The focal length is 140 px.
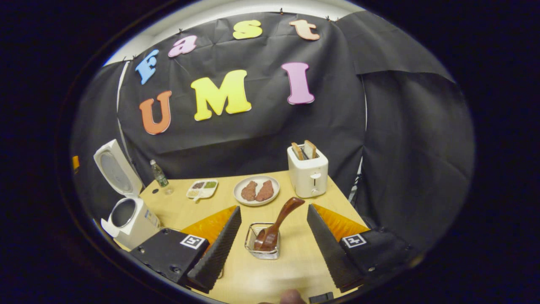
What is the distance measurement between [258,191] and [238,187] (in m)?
0.096

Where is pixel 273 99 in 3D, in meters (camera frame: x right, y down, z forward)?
(0.010, -0.360, 0.735)

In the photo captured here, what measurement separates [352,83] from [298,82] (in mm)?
406

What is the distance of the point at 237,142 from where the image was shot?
2.614 ft

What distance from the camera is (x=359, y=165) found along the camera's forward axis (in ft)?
3.003

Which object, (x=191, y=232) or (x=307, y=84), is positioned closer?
(x=191, y=232)

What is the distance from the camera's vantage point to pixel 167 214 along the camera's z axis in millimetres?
421

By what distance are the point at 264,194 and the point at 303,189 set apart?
0.161 meters

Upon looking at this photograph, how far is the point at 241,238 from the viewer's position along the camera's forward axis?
337 mm

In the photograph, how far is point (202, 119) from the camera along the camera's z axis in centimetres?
72.7

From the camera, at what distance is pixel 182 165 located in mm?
787

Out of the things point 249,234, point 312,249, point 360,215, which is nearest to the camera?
point 312,249

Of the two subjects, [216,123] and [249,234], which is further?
[216,123]

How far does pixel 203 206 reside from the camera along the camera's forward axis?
492mm

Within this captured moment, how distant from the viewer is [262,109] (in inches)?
29.57

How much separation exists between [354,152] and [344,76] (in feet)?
2.040

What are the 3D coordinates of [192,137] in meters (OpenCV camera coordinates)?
(-0.499, -0.122, 0.746)
